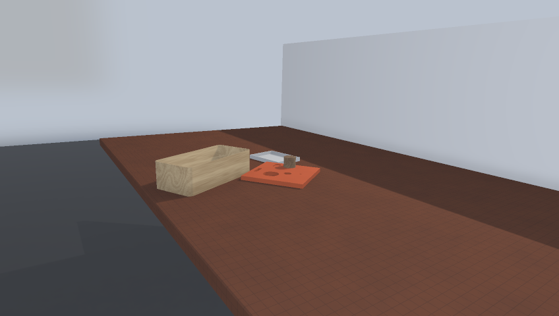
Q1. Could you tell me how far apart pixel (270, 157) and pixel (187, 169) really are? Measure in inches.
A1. 16.8

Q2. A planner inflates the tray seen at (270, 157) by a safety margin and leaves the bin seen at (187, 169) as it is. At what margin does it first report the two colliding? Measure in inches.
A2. 4.4

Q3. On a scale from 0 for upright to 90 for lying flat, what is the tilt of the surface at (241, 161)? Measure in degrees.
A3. 0

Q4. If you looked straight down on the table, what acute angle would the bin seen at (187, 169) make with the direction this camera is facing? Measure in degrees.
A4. 29

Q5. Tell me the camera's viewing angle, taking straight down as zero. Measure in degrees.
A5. 76

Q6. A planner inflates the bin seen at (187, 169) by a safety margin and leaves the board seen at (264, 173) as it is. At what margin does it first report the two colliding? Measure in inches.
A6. 0.3

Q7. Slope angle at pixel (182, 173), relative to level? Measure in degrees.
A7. 90

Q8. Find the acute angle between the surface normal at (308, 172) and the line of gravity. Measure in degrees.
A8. 0

